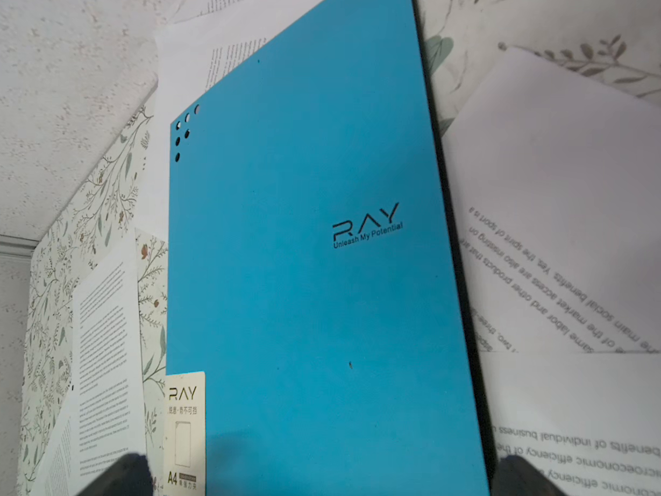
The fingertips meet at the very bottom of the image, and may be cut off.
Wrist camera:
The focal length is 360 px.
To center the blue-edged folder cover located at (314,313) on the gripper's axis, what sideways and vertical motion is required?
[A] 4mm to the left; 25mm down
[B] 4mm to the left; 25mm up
A

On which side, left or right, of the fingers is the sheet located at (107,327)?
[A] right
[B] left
B

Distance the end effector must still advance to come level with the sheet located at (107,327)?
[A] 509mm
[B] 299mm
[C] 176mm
B

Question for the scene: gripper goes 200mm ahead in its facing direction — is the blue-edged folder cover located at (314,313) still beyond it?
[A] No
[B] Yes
A

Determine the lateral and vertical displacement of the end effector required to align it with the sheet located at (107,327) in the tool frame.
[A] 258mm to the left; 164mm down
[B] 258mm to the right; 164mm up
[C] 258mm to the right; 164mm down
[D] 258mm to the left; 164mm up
A

